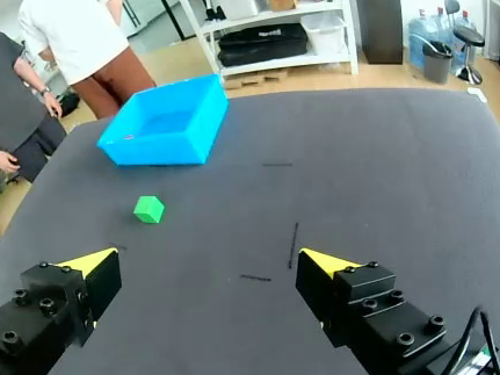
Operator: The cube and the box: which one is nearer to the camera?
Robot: The cube.
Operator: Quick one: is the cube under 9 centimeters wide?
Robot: Yes.
